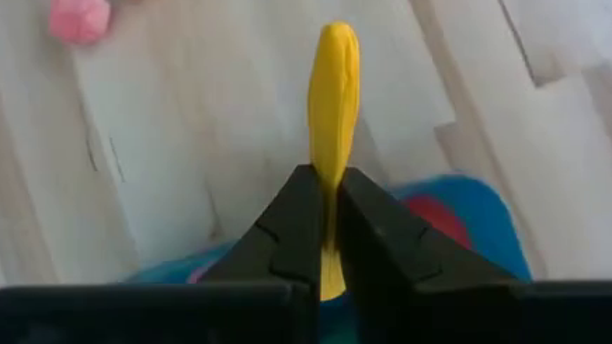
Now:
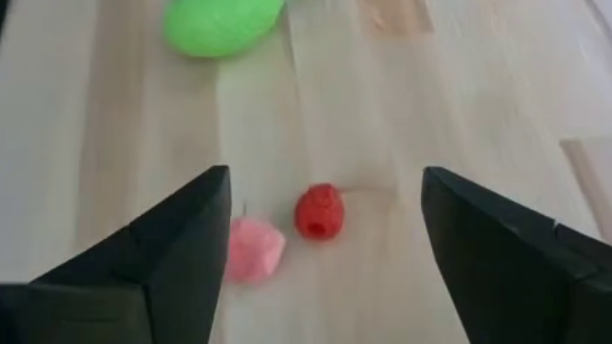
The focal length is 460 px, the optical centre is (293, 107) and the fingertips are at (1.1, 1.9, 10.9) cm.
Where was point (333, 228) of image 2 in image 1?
out of view
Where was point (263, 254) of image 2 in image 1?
[85, 18]
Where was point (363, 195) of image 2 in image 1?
out of view
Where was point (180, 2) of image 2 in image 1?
out of view
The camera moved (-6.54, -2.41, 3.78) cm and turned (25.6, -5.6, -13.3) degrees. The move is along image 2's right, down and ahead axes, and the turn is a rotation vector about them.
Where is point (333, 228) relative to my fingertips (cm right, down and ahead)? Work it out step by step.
Match in image 1: out of view, so can't triangulate
Depth by eye ≈ 20.7 cm
Right of the camera = (x - centre x) · depth / focal length = (333 - 293) · 20.7 / 460 = 1.8 cm
Down from the camera = (y - centre y) · depth / focal length = (228 - 107) · 20.7 / 460 = 5.4 cm
From the fingertips = (right, down, depth) - fingertips = (1.8, 5.4, 20.7) - (1.1, 1.9, 10.9) = (0.7, 3.5, 9.8) cm
If I closed now, would that point be between the fingertips? no
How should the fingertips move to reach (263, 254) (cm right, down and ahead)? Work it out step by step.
Match in image 1: (85, 18)
Lens distortion: small
Corrected for the turn = (85, 18) rotated by (-25.6, 5.6, 13.3) degrees = (139, 186)
Parallax in x = 139 - 263 = -124 px
Pixels from centre = 139 - 293 = -154 px
Depth = (focal length · move right - pixels from centre · move ahead) / parallax = (460 · (-6.54) - (-154) · 3.78) / (-124) = (-3008.4 - (-582.12)) / (-124) = -2426.28 / (-124) = 19.6 cm
Right of the camera = (x - centre x) · depth / focal length = (263 - 293) · 19.6 / 460 = -1.3 cm
Down from the camera = (y - centre y) · depth / focal length = (254 - 107) · 19.6 / 460 = 6.3 cm
From the fingertips = (right, down, depth) - fingertips = (-1.3, 6.3, 19.6) - (1.1, 1.9, 10.9) = (-2.4, 4.4, 8.7) cm
If I closed now, would that point be between the fingertips? no
